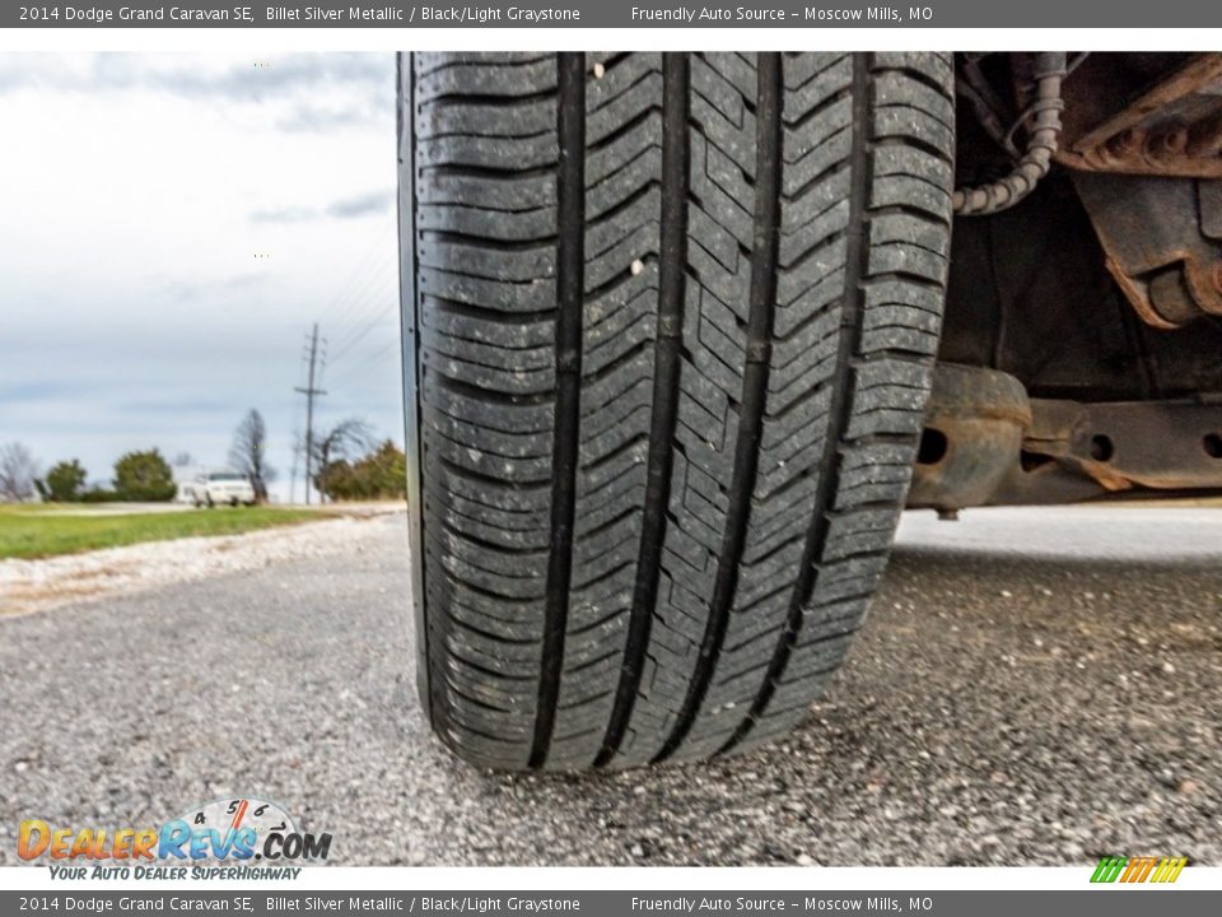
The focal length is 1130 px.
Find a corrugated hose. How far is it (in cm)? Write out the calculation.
Pixel: (1034, 148)
Opposite edges: (988, 213), (1066, 56)
Size in the image = sqrt((1066 - 988)**2 + (213 - 56)**2) = 175 px
Actual size ~ 9.6 cm
Distance = focal length * actual size / size in the image = 1130 * 9.6 / 175 = 62.0 cm
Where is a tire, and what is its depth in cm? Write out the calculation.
Pixel: (660, 385)
Opposite edges: (583, 767), (726, 54)
Size in the image = sqrt((726 - 583)**2 + (767 - 54)**2) = 727 px
Actual size ~ 31.5 cm
Distance = focal length * actual size / size in the image = 1130 * 31.5 / 727 = 49.0 cm
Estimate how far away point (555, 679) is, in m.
0.54
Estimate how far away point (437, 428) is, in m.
0.49
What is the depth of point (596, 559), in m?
0.50
